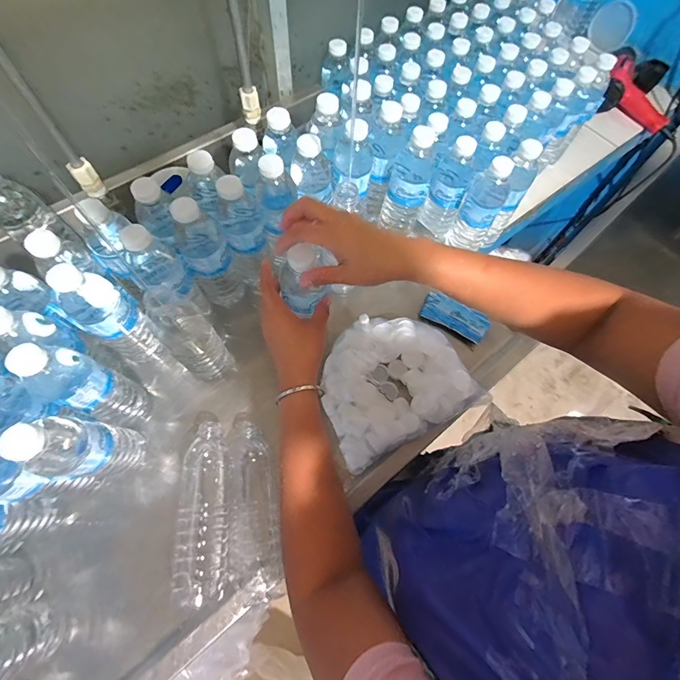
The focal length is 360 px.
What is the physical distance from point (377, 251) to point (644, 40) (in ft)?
3.761

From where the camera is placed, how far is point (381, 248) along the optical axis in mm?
361

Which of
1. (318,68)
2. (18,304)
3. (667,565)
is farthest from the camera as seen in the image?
(318,68)

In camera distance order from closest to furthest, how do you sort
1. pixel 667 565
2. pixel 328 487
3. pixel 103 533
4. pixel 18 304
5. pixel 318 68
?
pixel 667 565, pixel 328 487, pixel 18 304, pixel 103 533, pixel 318 68

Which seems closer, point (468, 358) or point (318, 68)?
point (468, 358)

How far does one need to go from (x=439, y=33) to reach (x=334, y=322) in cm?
58.6

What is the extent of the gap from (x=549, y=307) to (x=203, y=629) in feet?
1.779

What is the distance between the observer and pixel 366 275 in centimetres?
37.2

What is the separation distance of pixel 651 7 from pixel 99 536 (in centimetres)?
156.8

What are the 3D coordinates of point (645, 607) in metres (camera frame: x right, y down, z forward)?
(0.140, 0.123, 0.165)

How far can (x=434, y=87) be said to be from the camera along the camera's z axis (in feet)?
1.964

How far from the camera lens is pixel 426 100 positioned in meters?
0.608

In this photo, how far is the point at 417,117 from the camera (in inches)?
23.18

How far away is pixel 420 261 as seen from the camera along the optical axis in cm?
36.8

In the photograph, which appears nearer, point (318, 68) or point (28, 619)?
point (28, 619)

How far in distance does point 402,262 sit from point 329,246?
0.251 feet

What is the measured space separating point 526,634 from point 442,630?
0.055 m

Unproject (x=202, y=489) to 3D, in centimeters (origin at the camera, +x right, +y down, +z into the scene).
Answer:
(-18.6, 20.2, 48.6)

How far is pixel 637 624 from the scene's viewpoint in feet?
0.538

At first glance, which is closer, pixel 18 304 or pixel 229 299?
pixel 18 304

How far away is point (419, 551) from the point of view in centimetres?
28.5

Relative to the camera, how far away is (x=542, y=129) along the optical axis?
2.194ft

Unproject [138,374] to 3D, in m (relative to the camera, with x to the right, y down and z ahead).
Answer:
(-0.314, 0.054, 0.560)
